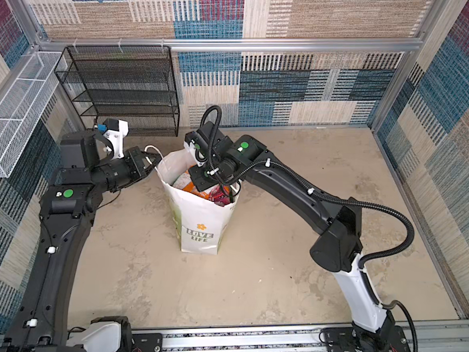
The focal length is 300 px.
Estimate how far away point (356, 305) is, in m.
0.634
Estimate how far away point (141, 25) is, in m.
0.933
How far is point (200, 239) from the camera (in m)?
0.824
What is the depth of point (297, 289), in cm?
84.1
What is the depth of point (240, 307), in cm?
81.8
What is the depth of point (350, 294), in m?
0.622
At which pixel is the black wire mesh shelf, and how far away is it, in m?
(101, 84), 1.106 m
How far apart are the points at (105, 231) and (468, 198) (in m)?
1.046
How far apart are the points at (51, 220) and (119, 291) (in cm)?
45.4
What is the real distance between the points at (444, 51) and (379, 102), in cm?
32.5
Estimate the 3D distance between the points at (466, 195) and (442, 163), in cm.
12.4
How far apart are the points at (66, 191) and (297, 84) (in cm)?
90.8
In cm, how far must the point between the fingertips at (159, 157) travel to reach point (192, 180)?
9.9
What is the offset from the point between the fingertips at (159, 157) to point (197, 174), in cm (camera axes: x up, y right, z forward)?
-4.3, 8.7, 2.9
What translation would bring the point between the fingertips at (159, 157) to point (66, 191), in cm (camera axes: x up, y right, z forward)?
-5.8, -11.1, -21.9
